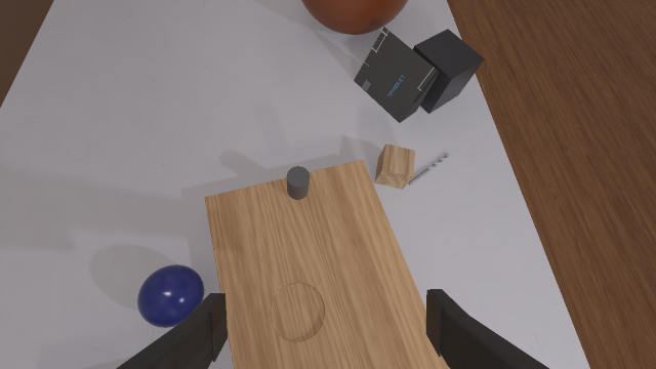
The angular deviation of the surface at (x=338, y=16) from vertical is 14 degrees.
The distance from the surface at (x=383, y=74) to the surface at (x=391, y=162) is 0.115 meters.
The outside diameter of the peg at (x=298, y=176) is 0.019 meters.
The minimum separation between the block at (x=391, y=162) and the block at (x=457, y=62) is 0.080 meters.
